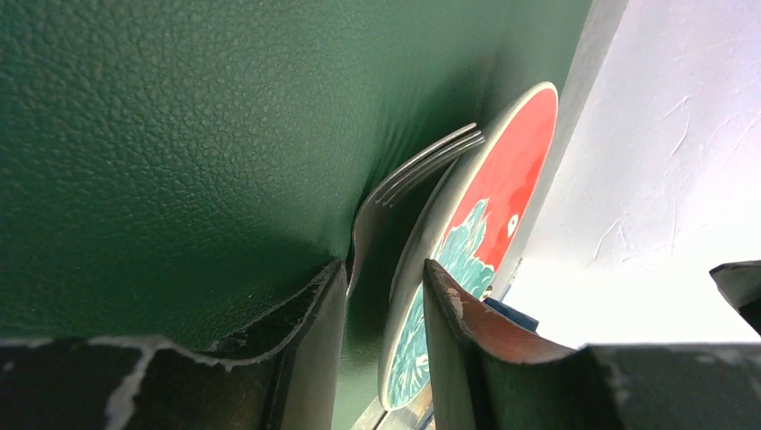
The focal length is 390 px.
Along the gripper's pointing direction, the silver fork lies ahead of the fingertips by 3 cm.
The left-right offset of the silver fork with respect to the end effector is 2 cm right.
